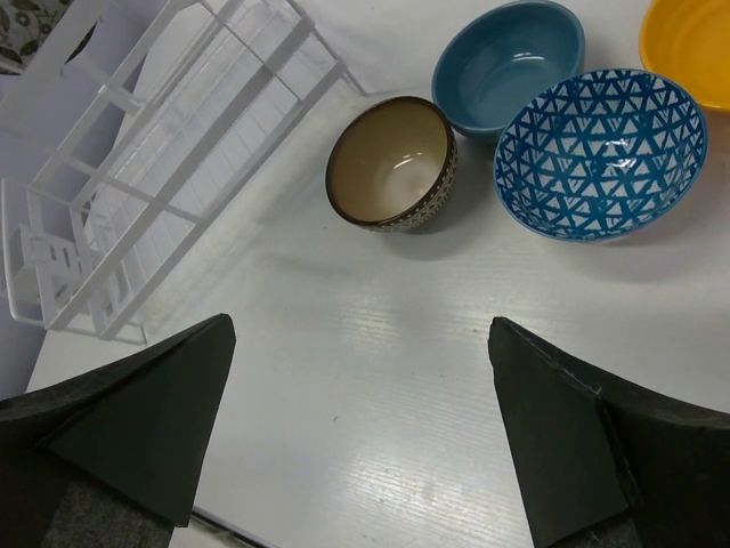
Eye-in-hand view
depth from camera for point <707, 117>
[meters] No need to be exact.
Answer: Roughly 0.30 metres.
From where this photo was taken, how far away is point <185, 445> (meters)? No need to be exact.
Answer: Roughly 0.11 metres from the viewpoint.
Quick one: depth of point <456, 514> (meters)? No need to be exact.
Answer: 0.30 metres, roughly.
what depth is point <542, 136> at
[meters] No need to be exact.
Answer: 0.32 metres, roughly.
